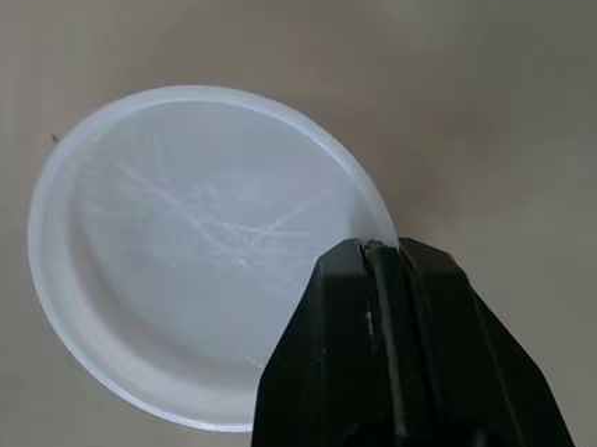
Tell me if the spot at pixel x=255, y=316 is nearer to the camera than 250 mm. yes
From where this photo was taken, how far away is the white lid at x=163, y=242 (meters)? 0.111
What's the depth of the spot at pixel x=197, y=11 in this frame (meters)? 0.099
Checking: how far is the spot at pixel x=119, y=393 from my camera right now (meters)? 0.114
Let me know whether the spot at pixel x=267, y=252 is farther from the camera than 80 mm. yes
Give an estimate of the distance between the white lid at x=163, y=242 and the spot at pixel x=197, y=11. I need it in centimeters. 4.5
